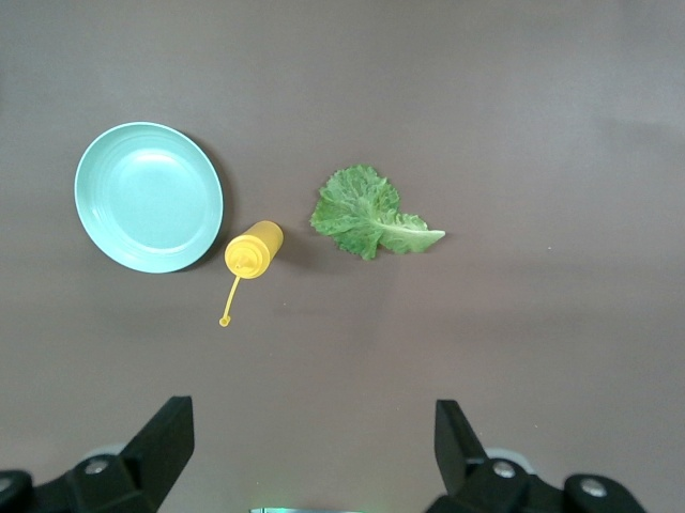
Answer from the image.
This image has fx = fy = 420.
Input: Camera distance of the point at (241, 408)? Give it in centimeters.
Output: About 63.9cm.
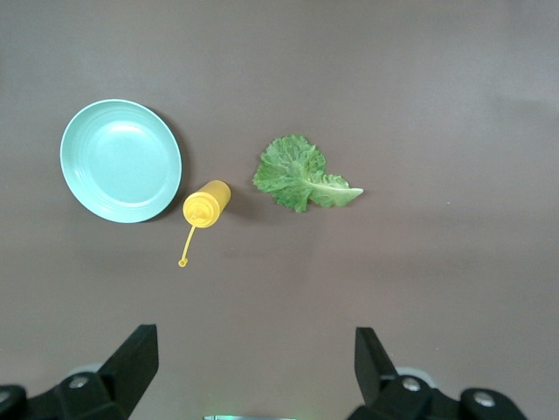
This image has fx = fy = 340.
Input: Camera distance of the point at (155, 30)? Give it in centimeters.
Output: About 52.2cm.
